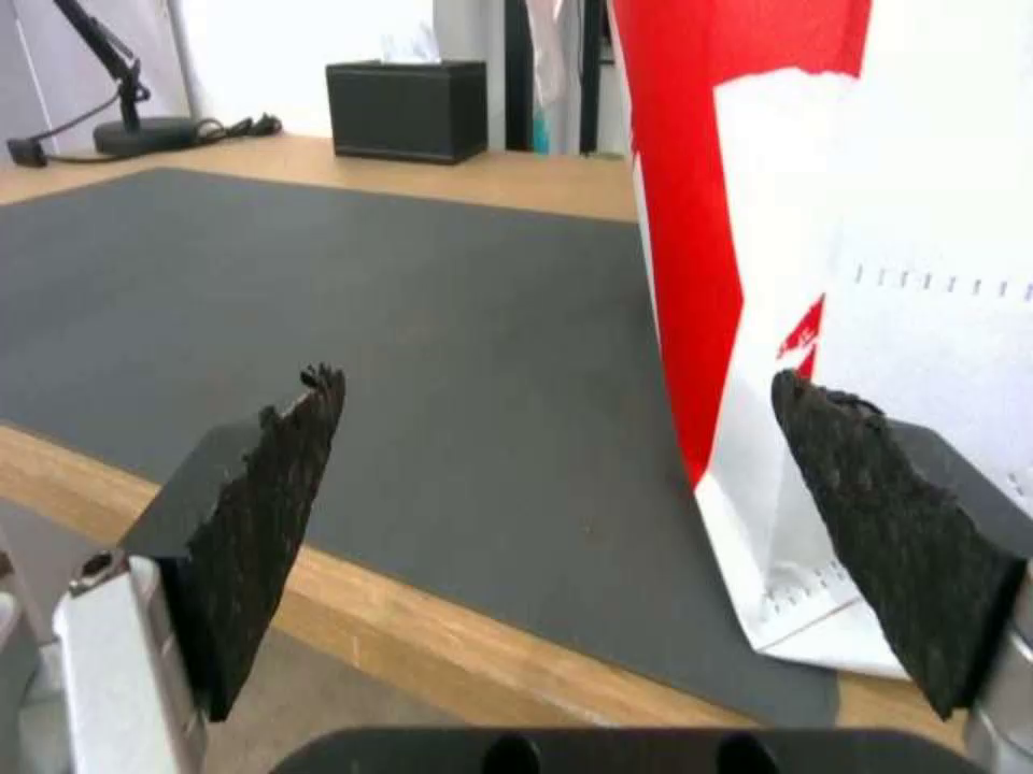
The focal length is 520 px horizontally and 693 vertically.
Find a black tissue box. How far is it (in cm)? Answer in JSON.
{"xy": [393, 111], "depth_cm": 73.2}
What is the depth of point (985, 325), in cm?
15.3
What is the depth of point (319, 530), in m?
0.23
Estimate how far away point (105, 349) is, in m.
0.35
